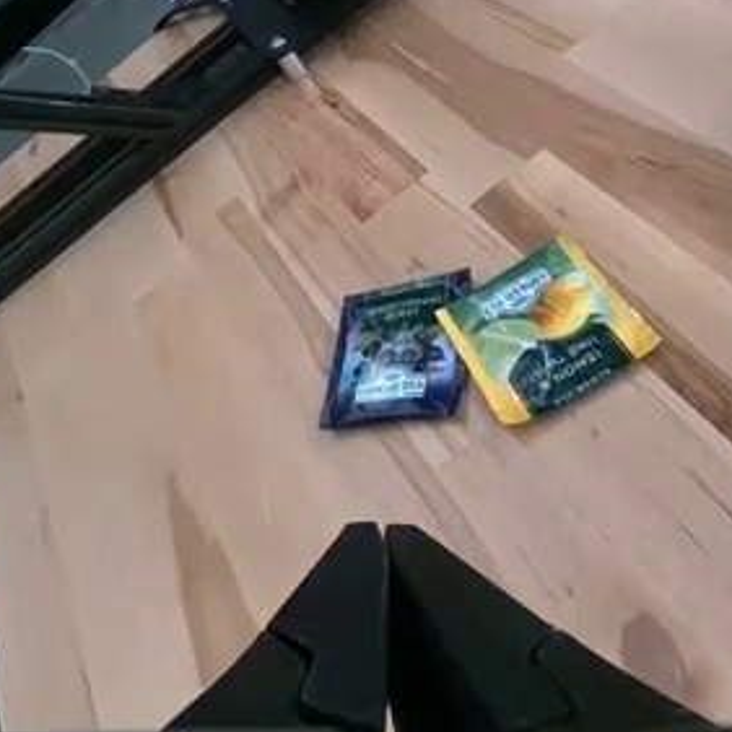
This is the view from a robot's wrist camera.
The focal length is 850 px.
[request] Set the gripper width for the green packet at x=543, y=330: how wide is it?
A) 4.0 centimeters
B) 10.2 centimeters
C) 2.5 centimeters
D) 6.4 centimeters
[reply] D
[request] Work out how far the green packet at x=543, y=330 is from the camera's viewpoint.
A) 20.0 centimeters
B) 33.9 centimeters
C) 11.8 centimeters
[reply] B
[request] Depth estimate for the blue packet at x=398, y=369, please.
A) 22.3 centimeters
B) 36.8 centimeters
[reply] B
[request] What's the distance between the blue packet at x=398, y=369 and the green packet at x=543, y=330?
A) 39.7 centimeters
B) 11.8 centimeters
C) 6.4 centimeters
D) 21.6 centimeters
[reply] C
